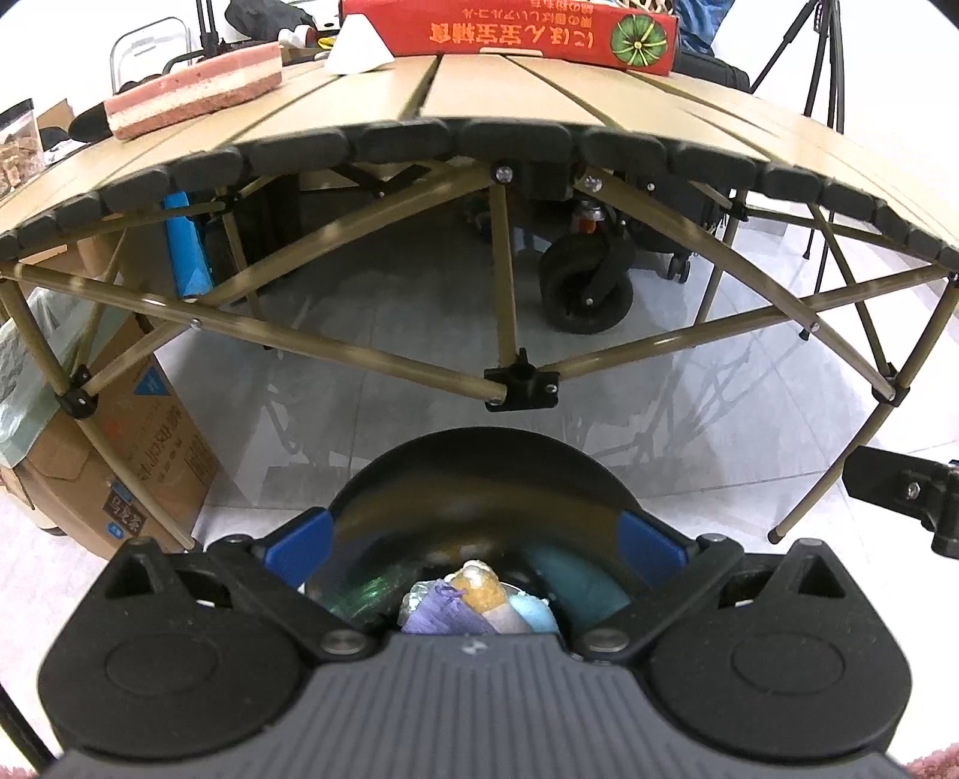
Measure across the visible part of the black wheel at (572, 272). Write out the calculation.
Physical size ≈ 17.7 cm
Edge pixels: (554, 242), (606, 329)
Size in the image = sqrt((606 - 554)^2 + (329 - 242)^2) = 101 px
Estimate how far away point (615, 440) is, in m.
0.636
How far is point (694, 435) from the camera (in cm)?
64.3
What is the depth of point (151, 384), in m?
0.428
